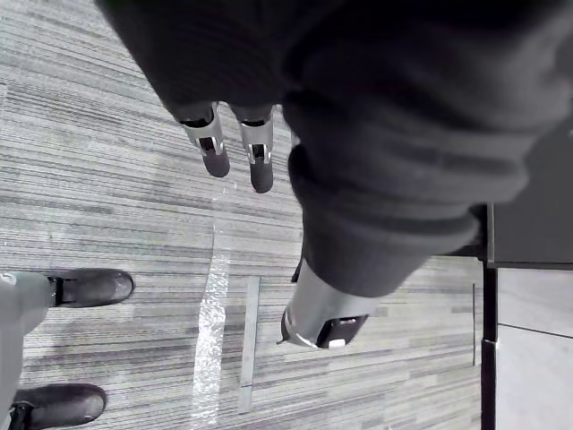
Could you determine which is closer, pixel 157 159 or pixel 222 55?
pixel 222 55

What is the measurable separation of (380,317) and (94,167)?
828mm

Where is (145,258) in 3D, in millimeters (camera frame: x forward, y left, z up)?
(551, 302, -66)

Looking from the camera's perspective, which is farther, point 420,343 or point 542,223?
point 420,343

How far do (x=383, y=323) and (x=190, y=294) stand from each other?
585 mm

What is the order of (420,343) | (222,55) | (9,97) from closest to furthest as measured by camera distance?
1. (222,55)
2. (9,97)
3. (420,343)

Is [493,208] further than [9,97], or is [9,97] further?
[493,208]

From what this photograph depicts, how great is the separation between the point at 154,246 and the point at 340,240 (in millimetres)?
580

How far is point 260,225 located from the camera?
2.205 feet

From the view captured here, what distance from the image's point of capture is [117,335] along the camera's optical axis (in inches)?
20.58

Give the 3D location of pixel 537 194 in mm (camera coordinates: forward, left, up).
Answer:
(650, -587, 75)

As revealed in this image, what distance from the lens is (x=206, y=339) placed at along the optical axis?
23.49 inches

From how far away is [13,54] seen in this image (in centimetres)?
47.0

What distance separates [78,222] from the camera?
0.505 metres

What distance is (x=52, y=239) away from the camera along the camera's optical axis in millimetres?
486

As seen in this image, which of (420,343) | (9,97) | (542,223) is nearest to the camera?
(9,97)

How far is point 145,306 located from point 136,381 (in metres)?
0.142

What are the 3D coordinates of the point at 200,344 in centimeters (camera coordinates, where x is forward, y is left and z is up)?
(59.0, 20.4, -25.8)

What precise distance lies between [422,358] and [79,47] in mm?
1224

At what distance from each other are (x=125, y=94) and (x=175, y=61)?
615mm

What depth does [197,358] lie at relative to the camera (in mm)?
586

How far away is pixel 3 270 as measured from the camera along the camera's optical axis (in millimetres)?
451

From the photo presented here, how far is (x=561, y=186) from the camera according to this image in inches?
24.05
